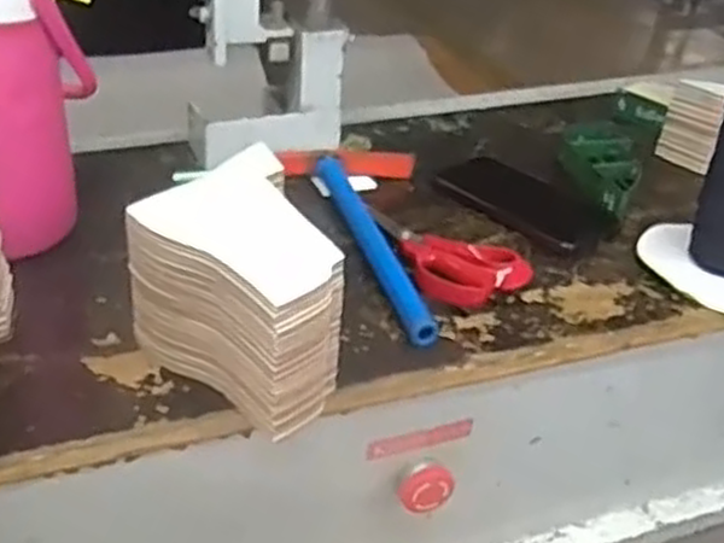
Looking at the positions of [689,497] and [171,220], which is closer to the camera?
[171,220]

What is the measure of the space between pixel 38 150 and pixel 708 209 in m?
0.516

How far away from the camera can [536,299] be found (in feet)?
2.207

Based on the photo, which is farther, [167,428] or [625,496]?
[625,496]

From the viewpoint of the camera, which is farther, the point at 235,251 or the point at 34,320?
the point at 34,320

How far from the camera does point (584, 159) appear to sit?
2.686ft

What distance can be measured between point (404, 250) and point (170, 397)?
0.229m

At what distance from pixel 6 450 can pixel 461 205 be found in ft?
1.473

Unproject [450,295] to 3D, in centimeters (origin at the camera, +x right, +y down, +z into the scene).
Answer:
(6.4, 1.7, 64.6)

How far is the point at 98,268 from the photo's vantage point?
26.72 inches

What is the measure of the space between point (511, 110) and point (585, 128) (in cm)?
11.8

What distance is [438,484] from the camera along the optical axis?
0.625 m

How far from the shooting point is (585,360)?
0.641m

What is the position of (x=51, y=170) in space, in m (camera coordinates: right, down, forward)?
(-0.242, -0.078, 0.682)

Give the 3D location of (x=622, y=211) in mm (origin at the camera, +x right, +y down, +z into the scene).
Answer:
(224, -52, 774)

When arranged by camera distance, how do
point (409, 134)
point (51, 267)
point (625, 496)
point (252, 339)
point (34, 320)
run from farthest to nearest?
point (409, 134) > point (625, 496) > point (51, 267) > point (34, 320) > point (252, 339)

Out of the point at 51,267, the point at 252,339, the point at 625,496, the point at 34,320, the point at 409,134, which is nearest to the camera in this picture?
the point at 252,339

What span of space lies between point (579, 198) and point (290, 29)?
30.5cm

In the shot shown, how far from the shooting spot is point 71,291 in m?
0.646

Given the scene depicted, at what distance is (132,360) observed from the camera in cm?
58.3

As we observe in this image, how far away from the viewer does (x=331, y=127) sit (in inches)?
33.42

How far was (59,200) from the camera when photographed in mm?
698

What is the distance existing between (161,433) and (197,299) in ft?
0.279
